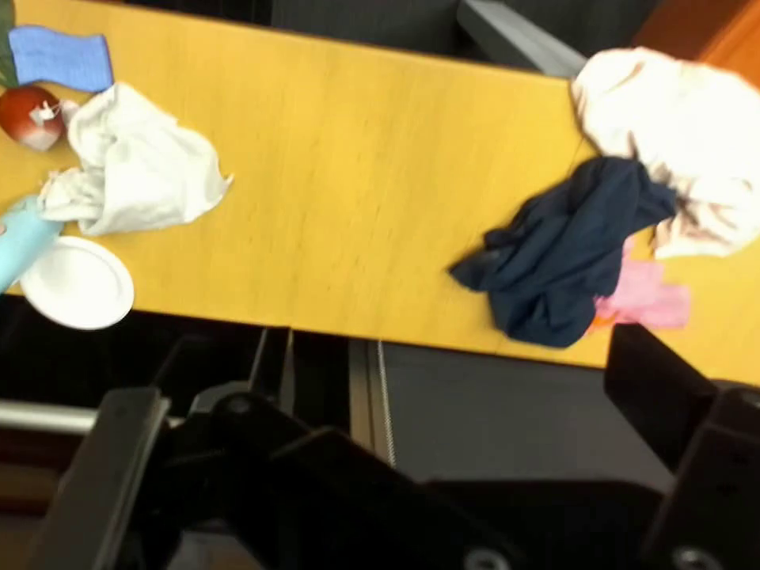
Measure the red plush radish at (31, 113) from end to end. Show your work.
Physical size ≈ 7.1 cm
Edges: (10, 136), (51, 94)
Size in pixels = √((51 - 10)² + (136 - 94)²) = 59 px
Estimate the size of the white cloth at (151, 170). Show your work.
Physical size ≈ 19.5 cm
Edges: (75, 151), (227, 189)
Size in pixels = √((227 - 75)² + (189 - 151)²) = 157 px
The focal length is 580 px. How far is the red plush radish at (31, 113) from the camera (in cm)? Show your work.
Depth = focal length × physical size / size in pixels = 580 × 7.1 / 59 = 69.8 cm
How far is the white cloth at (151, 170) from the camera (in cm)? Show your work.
Depth = focal length × physical size / size in pixels = 580 × 19.5 / 157 = 72.0 cm
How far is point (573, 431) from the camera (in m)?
1.010
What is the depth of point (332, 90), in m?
0.736
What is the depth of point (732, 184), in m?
0.740
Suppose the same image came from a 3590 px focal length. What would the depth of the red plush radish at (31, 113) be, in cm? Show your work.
Depth = focal length × physical size / size in pixels = 3590 × 7.1 / 59 = 432.0 cm
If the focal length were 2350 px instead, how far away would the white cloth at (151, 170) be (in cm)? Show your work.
Depth = focal length × physical size / size in pixels = 2350 × 19.5 / 157 = 291.9 cm
